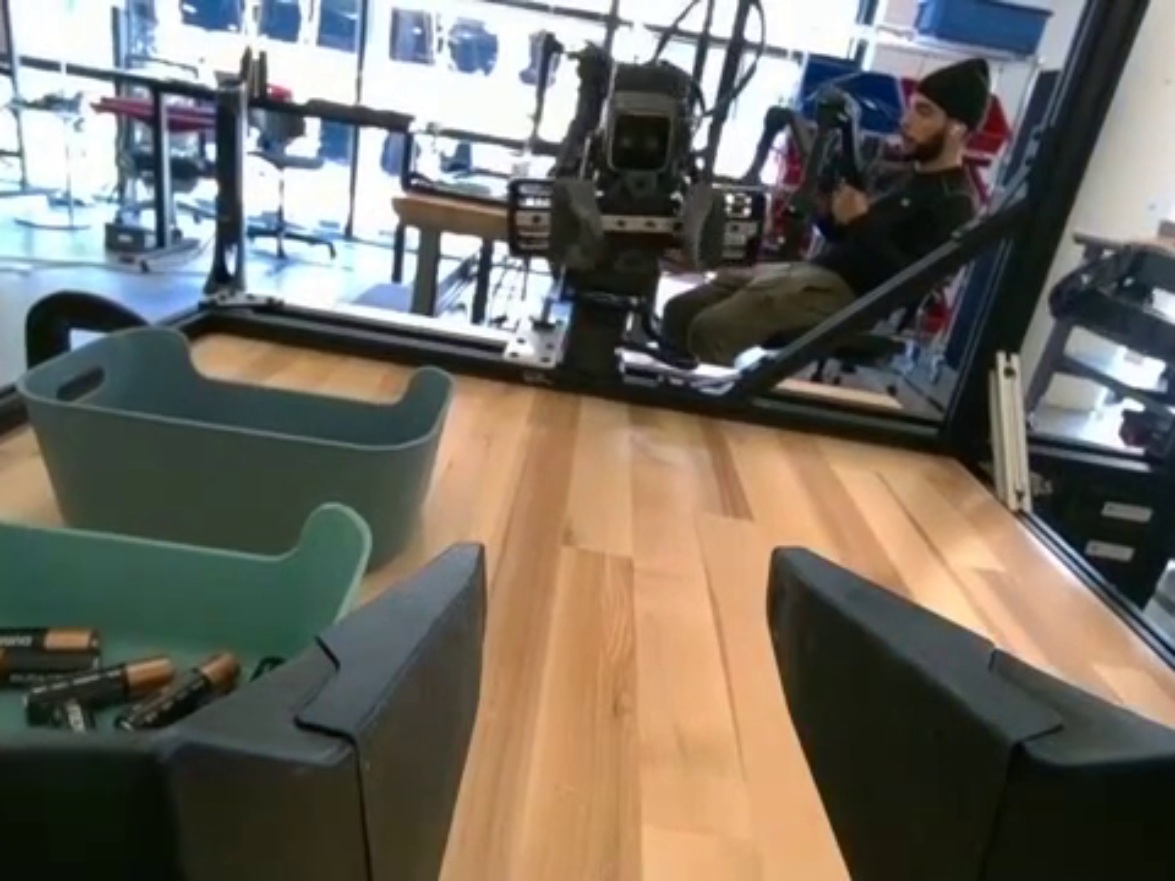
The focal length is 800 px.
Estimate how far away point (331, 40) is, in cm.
317.7
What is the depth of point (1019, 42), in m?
3.088
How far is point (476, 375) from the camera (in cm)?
75.4
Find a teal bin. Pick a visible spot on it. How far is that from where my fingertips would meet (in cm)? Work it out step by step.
Where the fingertips would meet: at (635, 588), depth ≈ 11.0 cm
Teal bin: at (194, 461), depth ≈ 37.4 cm
Ahead = object depth - fingertip depth = 37.4 - 11.0 = 26.4 cm
Right of the fingertips ≈ -18.4 cm
Down from the fingertips ≈ -1.4 cm
Distance = √(ahead² + right² + down²) = √(26.4² + (-18.4)² + (-1.4)²) = 32.2 cm
